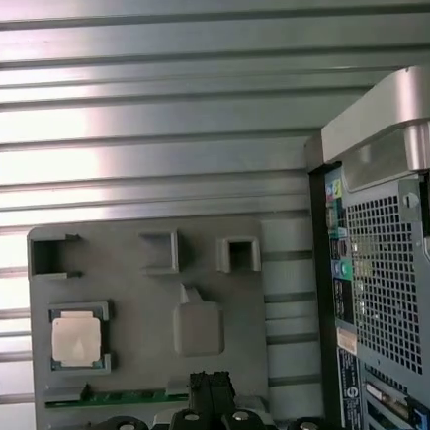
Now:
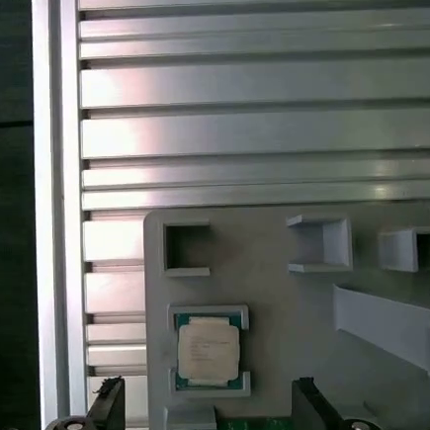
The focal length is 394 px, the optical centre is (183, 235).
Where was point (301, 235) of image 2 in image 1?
[154, 244]
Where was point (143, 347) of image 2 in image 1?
[30, 337]
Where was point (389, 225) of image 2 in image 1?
[226, 235]
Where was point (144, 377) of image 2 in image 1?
[31, 361]
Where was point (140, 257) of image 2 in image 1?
[27, 265]
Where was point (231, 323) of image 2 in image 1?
[94, 316]
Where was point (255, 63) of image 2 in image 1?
[118, 105]
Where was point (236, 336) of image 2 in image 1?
[98, 326]
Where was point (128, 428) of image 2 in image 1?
[19, 403]
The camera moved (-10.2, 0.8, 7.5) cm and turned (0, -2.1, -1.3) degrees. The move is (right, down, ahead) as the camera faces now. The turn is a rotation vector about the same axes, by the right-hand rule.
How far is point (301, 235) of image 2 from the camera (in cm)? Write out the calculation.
Match in image 1: (154, 244)
Lens distortion: small
With the camera's turn undone = (154, 244) rotated by (0, 2.1, 1.3) degrees = (168, 243)
Parallax in x = 168 - 301 = -133 px
Pixels from centre = 168 - 183 = -15 px
Depth = (focal length · move right - pixels from centre · move ahead) / parallax = (394 · (-10.2) - (-15) · 7.5) / (-133) = (-4018.8 - (-112.5)) / (-133) = -3906.3 / (-133) = 29.4 cm
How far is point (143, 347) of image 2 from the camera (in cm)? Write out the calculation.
Match in image 1: (30, 337)
Lens distortion: small
With the camera's turn undone = (30, 337) rotated by (0, 2.1, 1.3) degrees = (44, 332)
Parallax in x = 44 - 143 = -99 px
Pixels from centre = 44 - 183 = -139 px
Depth = (focal length · move right - pixels from centre · move ahead) / parallax = (394 · (-10.2) - (-139) · 7.5) / (-99) = (-4018.8 - (-1042.5)) / (-99) = -2976.3 / (-99) = 30.1 cm
